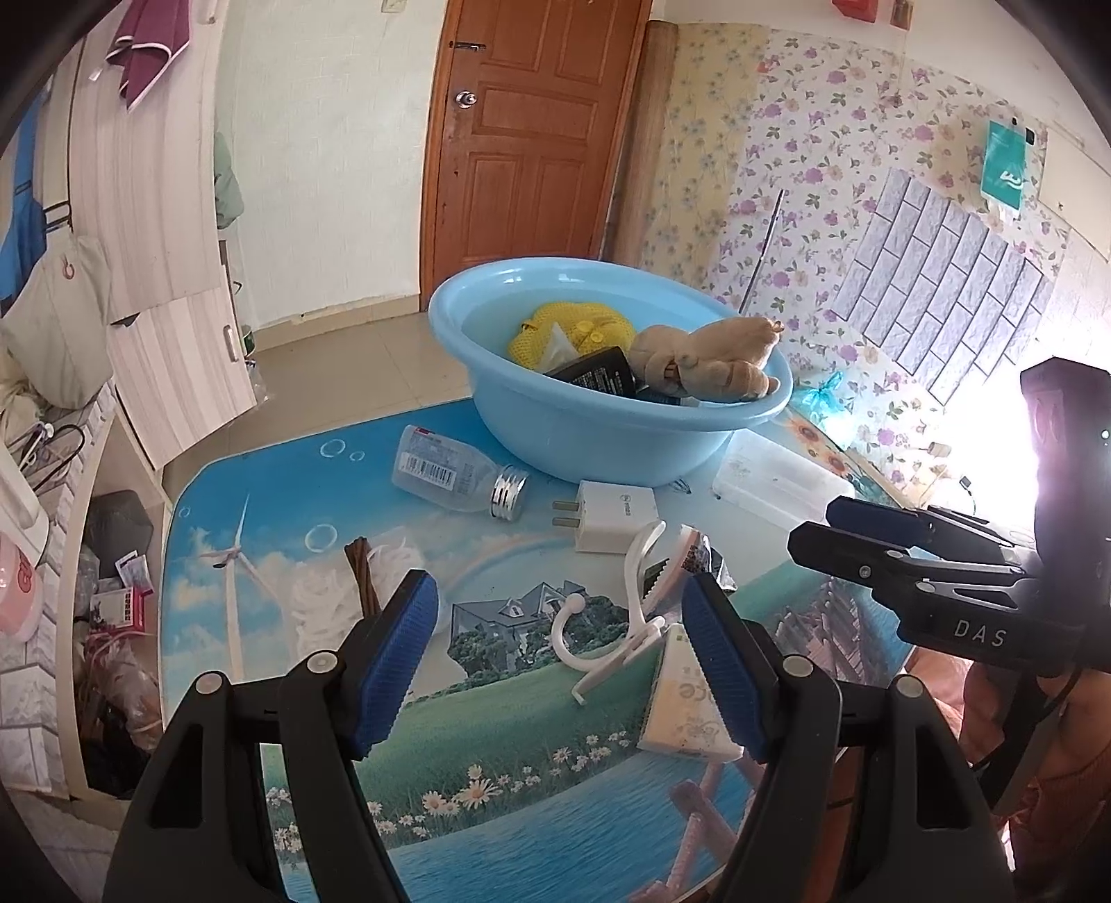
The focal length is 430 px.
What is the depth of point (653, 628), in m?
0.177
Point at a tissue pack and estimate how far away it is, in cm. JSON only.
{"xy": [684, 688], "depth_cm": 16.3}
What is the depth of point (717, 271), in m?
1.476
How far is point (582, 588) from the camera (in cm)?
22.3
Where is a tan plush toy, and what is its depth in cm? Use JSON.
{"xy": [708, 358], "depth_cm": 21.7}
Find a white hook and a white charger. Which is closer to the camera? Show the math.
White hook: pixel (635, 645), depth ≈ 17.5 cm
White charger: pixel (614, 514), depth ≈ 23.2 cm
Compare the depths: 17.5 < 23.2
Answer: white hook
